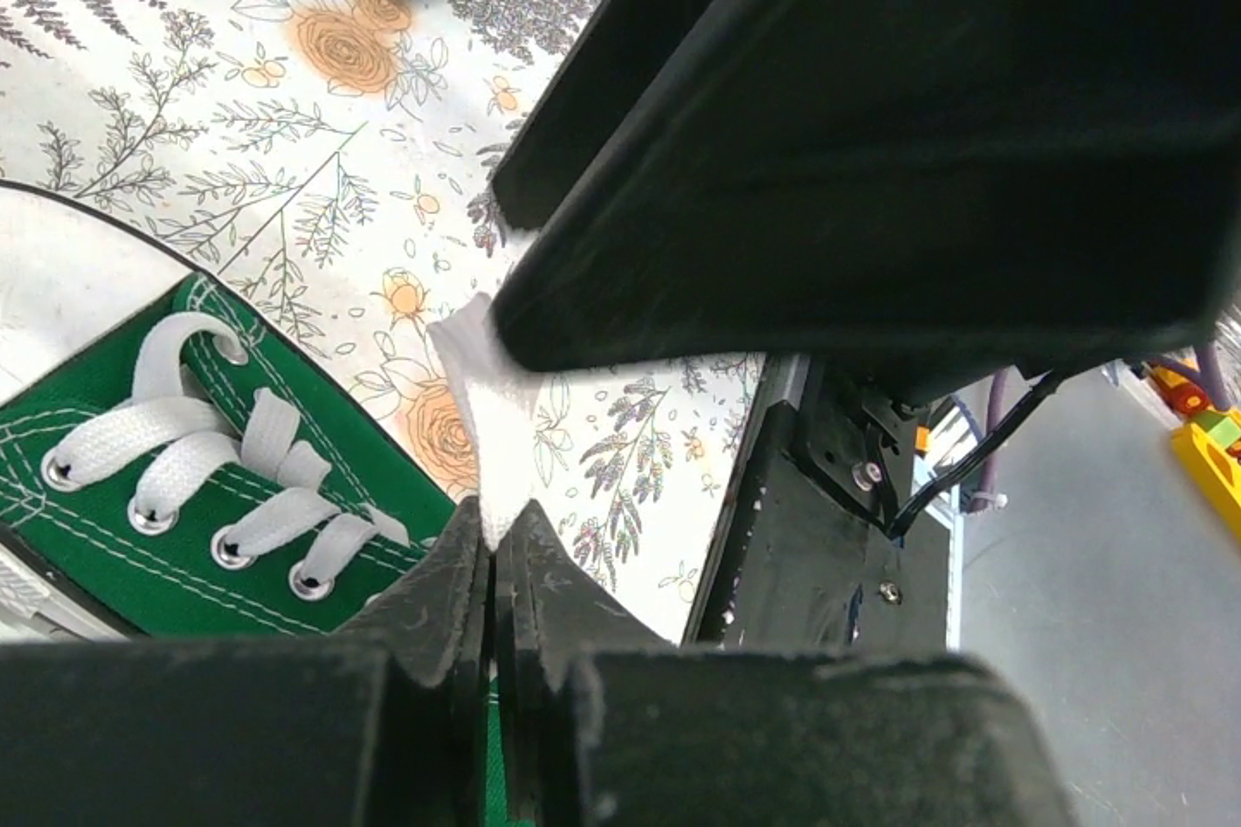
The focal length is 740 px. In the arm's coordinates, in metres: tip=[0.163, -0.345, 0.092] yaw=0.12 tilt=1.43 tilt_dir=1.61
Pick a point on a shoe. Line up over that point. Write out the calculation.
Shoe: pixel (112, 447)
Where the gripper would land: (504, 514)
Gap right in the image ≈ -0.072 m
Gap up in the image ≈ 0.010 m
Image right, in the arm's axes = (cos(yaw), sin(yaw)) = (cos(0.12), sin(0.12)) = (0.993, 0.120)
Image up, in the arm's axes = (-sin(yaw), cos(yaw)) = (-0.120, 0.993)
Move = gap right × image right + gap up × image up = -0.072 × (0.993, 0.120) + 0.010 × (-0.120, 0.993) = (-0.073, 0.001) m
Target = tip + move = (0.163, -0.345) + (-0.073, 0.001) = (0.090, -0.344) m
Distance to move = √((-0.073)² + 0.001²) = 0.073 m
Lined up to begin with (within 0.02 m)? 0.073 ≥ 0.02, so no
